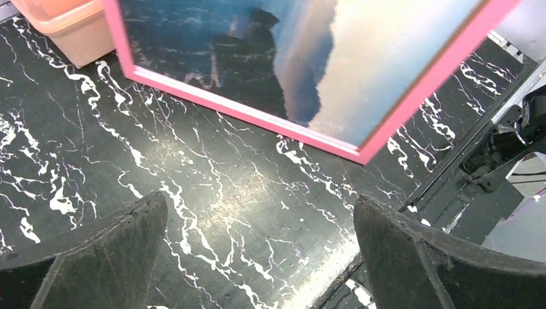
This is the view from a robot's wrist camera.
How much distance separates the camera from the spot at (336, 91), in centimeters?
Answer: 43.1 cm
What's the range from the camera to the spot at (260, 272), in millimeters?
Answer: 452 mm
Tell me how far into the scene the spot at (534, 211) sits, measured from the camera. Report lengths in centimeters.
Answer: 55.4 cm
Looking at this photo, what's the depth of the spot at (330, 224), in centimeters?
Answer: 49.2 cm
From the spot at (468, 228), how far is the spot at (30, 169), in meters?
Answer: 0.699 m
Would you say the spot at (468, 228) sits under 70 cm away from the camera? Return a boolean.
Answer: True
